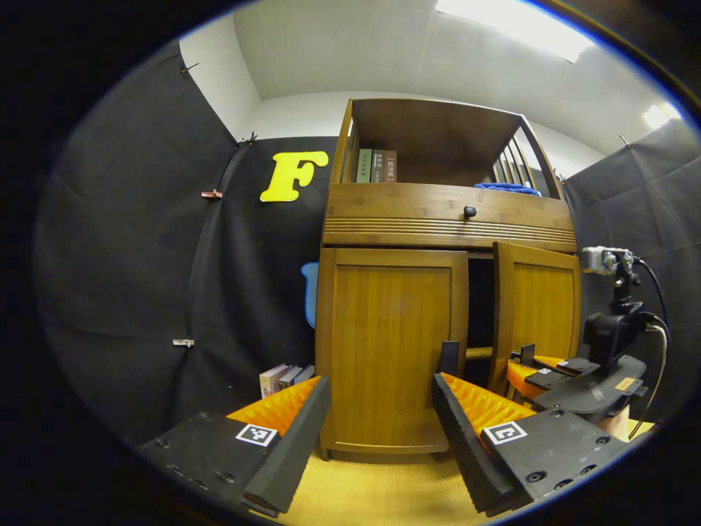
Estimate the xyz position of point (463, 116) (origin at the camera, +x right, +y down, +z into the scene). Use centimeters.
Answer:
(36.4, -57.7, 58.1)

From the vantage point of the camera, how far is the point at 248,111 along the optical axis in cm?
138.8

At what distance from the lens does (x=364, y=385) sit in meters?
0.39

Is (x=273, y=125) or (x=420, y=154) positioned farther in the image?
(x=273, y=125)

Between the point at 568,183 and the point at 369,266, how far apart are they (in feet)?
5.30

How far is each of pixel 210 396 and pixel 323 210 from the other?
106.2 centimetres

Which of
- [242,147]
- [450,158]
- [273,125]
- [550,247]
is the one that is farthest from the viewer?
[273,125]

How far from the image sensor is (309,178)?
0.98 meters

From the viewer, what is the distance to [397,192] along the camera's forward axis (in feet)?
1.49

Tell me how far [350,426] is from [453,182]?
1009 millimetres

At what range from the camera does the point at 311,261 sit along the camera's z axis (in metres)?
0.91

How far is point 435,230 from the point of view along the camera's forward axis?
16.44 inches

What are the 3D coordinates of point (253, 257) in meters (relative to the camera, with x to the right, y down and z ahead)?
(-0.403, -0.026, 0.906)

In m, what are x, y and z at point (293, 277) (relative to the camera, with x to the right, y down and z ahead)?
(-0.223, 0.062, 0.897)

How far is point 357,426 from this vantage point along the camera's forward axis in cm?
37.7

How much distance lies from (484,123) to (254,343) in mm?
1290

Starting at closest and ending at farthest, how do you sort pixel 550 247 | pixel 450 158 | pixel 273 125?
pixel 550 247 < pixel 450 158 < pixel 273 125

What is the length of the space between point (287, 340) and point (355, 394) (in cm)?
53.6

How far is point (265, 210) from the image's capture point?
0.95m

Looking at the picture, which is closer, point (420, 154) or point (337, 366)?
point (337, 366)

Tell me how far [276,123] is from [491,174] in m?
1.39

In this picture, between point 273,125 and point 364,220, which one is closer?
point 364,220

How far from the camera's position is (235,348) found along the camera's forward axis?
0.83 meters
